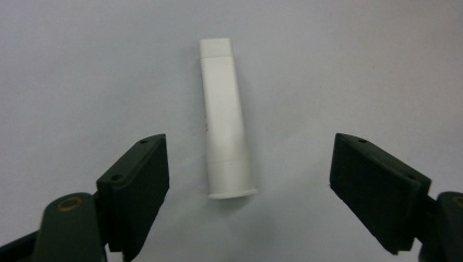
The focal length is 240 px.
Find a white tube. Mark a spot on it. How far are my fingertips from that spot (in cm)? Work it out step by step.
Where the fingertips would meet: pixel (251, 146), depth ≈ 11.4 cm
White tube: pixel (228, 164), depth ≈ 12.2 cm
Forward = object depth - fingertip depth = 12.2 - 11.4 = 0.8 cm
Right of the fingertips ≈ -1.1 cm
Down from the fingertips ≈ 1.0 cm
Distance = √(forward² + right² + down²) = √(0.8² + (-1.1)² + 1.0²) = 1.7 cm
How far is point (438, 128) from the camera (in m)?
0.16
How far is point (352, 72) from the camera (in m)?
0.17
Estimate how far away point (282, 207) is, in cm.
14.3
